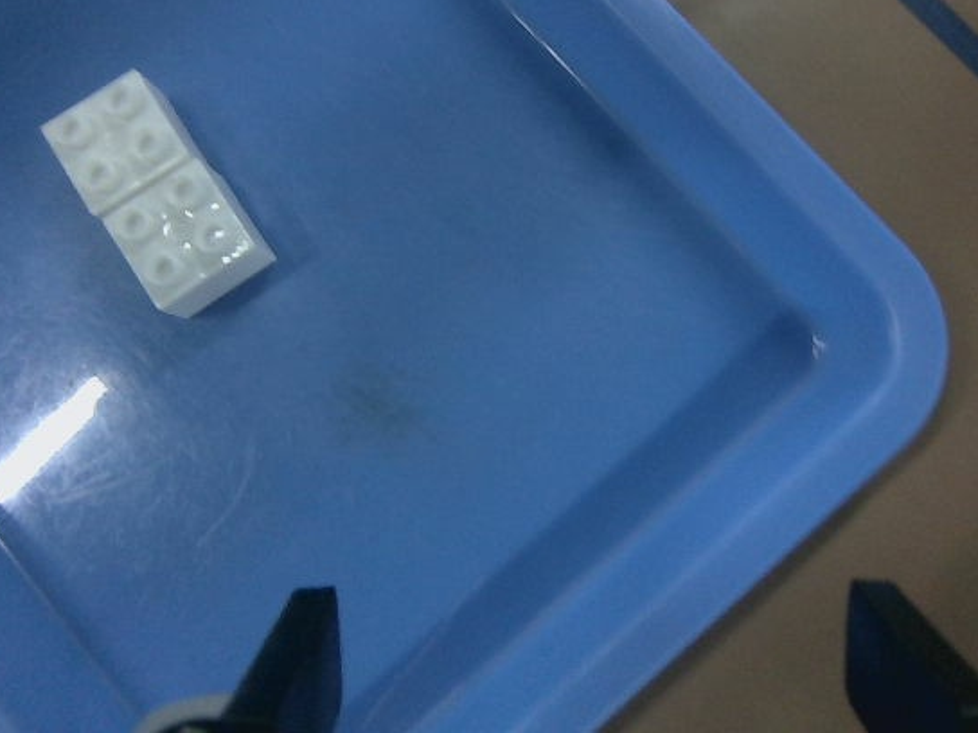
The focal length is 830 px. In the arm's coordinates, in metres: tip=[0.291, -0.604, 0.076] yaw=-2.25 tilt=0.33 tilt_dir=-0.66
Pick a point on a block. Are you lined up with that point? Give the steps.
Block: pixel (173, 216)
Going straight down, the gripper lands at: (574, 574)
Gap right in the picture ≈ -0.112 m
Gap up in the picture ≈ 0.100 m
Picture right, in the arm's axes = (cos(yaw), sin(yaw)) = (cos(-2.25), sin(-2.25)) = (-0.628, -0.778)
Picture up, in the arm's axes = (-sin(yaw), cos(yaw)) = (0.778, -0.628)
Move = gap right · picture right + gap up · picture up = -0.112 · (-0.628, -0.778) + 0.100 · (0.778, -0.628) = (0.148, 0.024) m
Target = tip + move = (0.291, -0.604) + (0.148, 0.024) = (0.439, -0.580) m
Length of the move = √(0.148² + 0.024²) = 0.150 m
Lined up (within 0.02 m)? 0.150 ≥ 0.02, so no
